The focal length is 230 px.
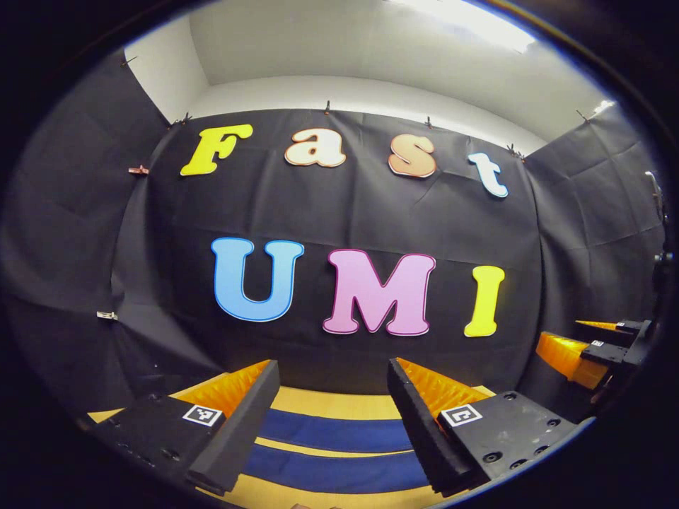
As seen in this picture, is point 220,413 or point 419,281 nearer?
point 220,413

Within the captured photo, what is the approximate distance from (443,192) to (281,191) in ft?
2.089

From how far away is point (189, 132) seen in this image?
0.851 metres

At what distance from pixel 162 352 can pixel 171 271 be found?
0.467 m

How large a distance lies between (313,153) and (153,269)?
0.908 m

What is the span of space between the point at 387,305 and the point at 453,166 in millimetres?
730

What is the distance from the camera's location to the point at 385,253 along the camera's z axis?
77.8cm

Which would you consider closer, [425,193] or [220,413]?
[220,413]

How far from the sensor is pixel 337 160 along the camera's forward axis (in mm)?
832

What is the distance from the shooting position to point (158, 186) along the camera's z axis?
0.786 meters

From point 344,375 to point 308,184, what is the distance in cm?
83.1

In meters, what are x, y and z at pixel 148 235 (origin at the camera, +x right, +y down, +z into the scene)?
(-0.858, -0.102, 0.751)

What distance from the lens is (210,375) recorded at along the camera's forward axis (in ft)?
2.634

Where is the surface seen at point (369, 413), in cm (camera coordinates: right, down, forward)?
(10.6, 61.1, 58.6)

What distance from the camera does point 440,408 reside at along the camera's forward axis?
0.070 meters

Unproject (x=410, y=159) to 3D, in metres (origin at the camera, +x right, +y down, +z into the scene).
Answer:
(0.300, -0.454, 0.842)

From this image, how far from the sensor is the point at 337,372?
73.5 centimetres

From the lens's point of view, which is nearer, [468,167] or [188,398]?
[188,398]

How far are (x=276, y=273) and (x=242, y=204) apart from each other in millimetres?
330

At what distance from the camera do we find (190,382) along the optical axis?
0.769 m

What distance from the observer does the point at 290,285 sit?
29.77 inches
